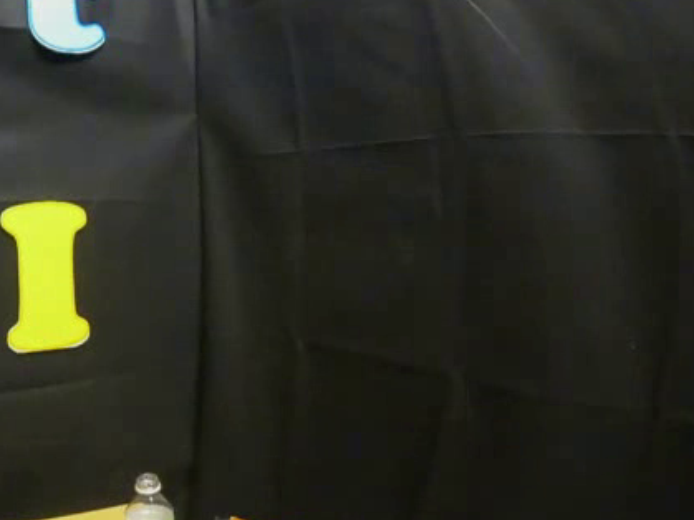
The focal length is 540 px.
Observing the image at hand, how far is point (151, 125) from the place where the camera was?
1.057 metres

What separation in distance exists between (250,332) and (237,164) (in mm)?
389

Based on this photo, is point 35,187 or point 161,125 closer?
point 35,187

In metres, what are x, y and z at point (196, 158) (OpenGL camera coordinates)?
(-0.324, 0.260, -1.141)

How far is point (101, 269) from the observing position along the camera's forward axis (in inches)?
38.59

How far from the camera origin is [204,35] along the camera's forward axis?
1.106m

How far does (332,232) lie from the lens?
0.931 metres

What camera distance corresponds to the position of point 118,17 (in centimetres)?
100.3

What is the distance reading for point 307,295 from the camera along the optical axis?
0.973 meters

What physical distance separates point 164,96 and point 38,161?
1.119 feet

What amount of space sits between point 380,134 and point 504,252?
0.284m

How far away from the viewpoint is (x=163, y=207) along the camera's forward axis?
1081 millimetres

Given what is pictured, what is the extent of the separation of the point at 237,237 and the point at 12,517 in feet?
2.752

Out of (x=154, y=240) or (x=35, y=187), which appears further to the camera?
(x=154, y=240)

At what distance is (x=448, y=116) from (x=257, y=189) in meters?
0.446

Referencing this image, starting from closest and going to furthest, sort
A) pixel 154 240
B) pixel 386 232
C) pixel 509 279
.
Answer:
pixel 509 279, pixel 386 232, pixel 154 240

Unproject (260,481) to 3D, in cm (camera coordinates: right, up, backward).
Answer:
(-14.9, -53.5, -106.0)

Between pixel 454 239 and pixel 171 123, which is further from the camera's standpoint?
pixel 171 123

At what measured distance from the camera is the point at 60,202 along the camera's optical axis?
0.909m

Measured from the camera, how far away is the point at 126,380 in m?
1.032

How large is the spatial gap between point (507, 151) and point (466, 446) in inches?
18.41

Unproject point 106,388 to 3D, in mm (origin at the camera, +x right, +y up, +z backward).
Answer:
(-490, -310, -997)

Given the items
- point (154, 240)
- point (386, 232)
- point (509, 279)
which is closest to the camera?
point (509, 279)
